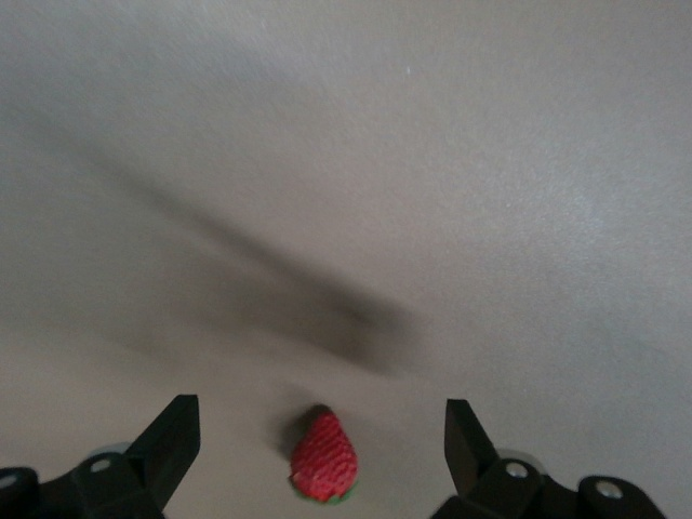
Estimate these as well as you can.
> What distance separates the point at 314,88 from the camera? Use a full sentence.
In camera coordinates, the point at 314,88 has a depth of 15.7 centimeters.
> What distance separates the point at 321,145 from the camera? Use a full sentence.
In camera coordinates, the point at 321,145 has a depth of 16.3 centimeters.
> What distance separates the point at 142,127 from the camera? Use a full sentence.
In camera coordinates, the point at 142,127 has a depth of 15.9 centimeters.
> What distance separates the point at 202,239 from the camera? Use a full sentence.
In camera coordinates, the point at 202,239 has a depth of 17.3 centimeters.
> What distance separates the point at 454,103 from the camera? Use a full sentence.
In camera coordinates, the point at 454,103 has a depth of 15.8 centimeters.
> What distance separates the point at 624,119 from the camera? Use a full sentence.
In camera coordinates, the point at 624,119 has a depth of 15.8 centimeters.
